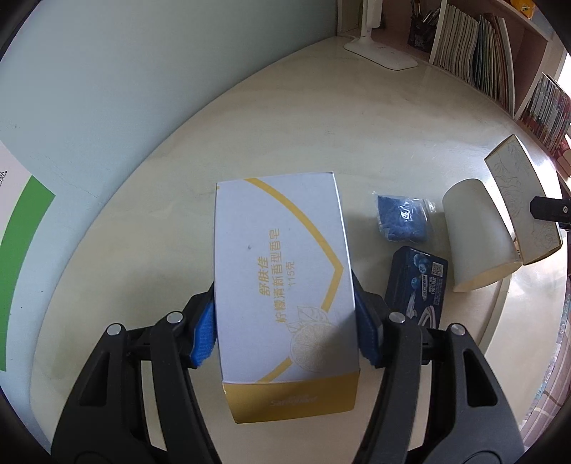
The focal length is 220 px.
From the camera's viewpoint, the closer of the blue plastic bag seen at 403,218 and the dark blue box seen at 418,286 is the dark blue box.
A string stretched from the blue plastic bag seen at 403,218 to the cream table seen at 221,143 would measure 8.5 inches.
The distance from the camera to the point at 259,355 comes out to 2.9 inches.
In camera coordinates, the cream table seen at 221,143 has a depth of 9.8 inches.
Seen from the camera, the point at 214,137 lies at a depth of 10.0 inches.
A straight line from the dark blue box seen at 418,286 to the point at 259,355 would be 5.0 inches long.
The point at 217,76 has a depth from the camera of 11.4 inches.
